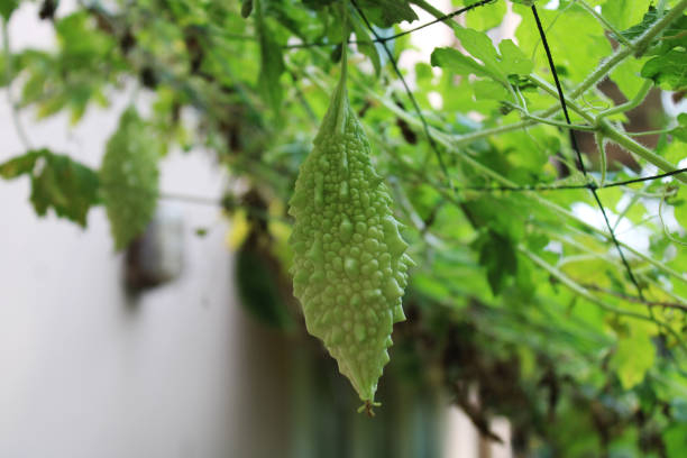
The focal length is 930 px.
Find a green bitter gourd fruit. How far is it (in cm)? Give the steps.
Position in the image: (347, 249)
Edge pixels: (344, 51), (367, 408)
Span in pixels = sqrt((367 - 344)^2 + (408 - 51)^2) = 358 px
True span ≈ 15.0 cm
Distance = focal length * true span / span in pixels = 930 * 15.0 / 358 = 39.0 cm
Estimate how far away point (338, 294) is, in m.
0.386
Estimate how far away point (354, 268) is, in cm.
38.4
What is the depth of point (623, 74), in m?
0.453
